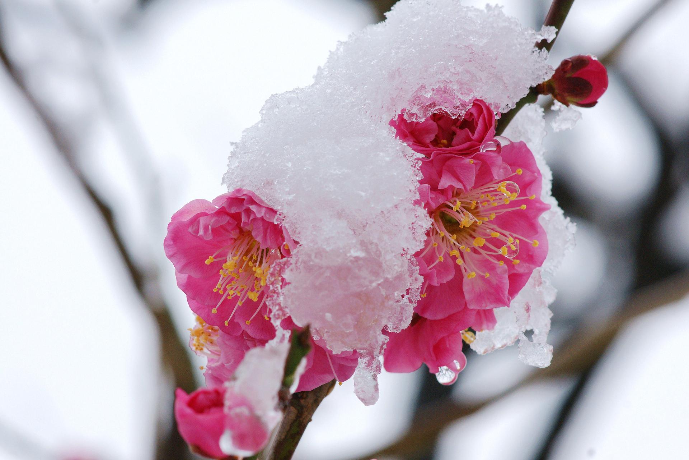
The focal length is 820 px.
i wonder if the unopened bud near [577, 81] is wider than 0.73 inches No
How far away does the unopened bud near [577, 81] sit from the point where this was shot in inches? Somewhere near 5.2 inches.
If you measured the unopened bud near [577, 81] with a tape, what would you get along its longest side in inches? I'd put the unopened bud near [577, 81] at 0.5 inches.
